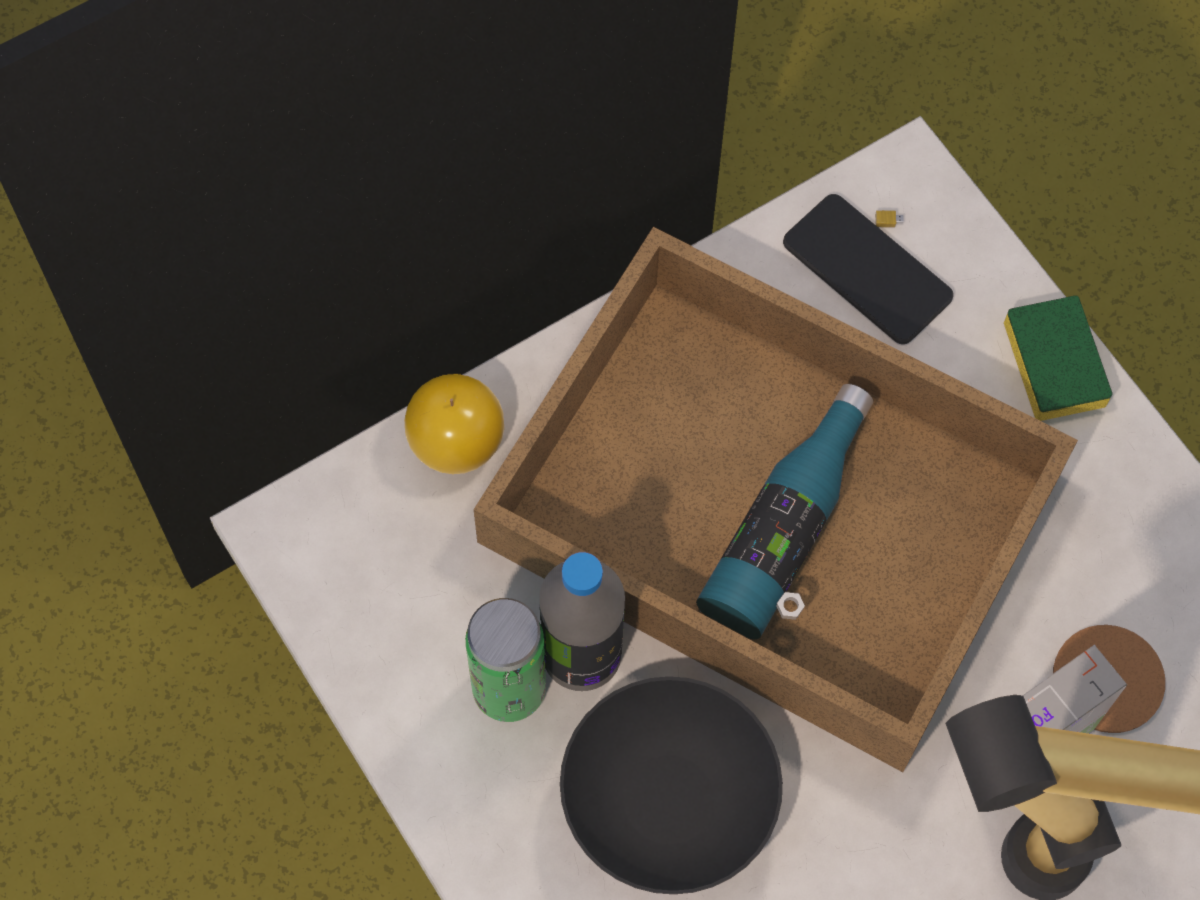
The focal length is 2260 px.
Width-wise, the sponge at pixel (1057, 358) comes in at 7 centimetres.
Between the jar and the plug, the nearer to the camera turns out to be the jar.
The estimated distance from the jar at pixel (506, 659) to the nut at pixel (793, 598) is 26 centimetres.
